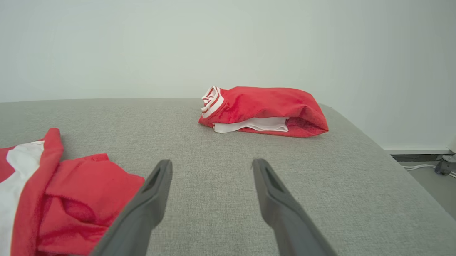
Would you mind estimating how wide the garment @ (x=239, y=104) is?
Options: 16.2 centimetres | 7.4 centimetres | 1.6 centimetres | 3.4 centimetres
7.4 centimetres
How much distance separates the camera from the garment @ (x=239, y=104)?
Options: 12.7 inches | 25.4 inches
12.7 inches
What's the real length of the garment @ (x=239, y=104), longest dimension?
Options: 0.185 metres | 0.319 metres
0.185 metres
